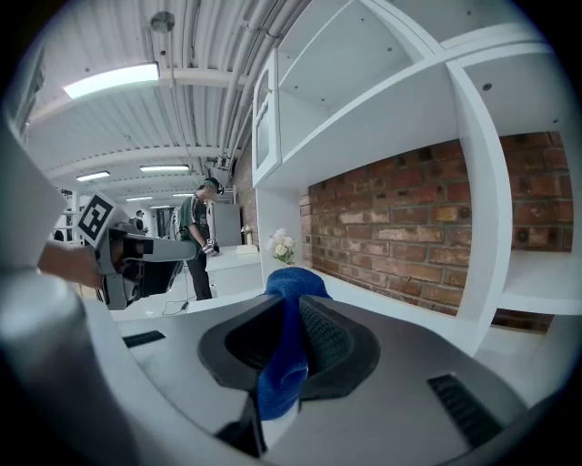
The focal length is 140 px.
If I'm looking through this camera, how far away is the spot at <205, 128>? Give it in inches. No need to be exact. Around 80in.
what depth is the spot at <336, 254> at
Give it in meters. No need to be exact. Around 0.64m.
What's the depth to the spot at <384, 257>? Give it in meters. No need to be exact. Around 0.44m.
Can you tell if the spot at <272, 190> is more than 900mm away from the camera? No.
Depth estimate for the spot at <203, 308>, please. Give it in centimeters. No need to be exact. Around 46cm.
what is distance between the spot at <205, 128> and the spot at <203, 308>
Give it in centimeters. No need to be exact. Around 302cm.
